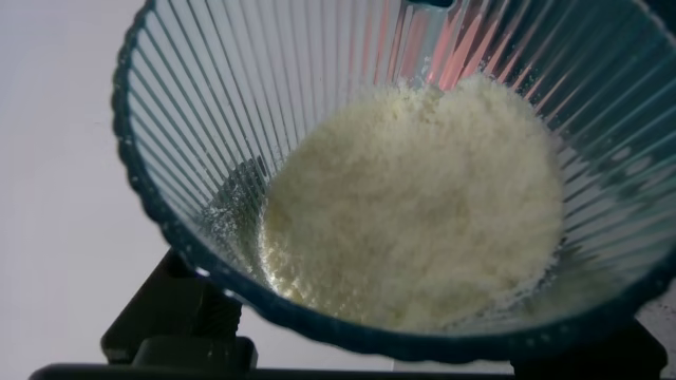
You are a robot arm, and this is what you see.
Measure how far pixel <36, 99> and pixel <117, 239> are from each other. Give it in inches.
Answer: around 6.2 inches
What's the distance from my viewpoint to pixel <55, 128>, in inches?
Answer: around 12.0 inches
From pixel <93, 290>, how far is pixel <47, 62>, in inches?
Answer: around 8.6 inches
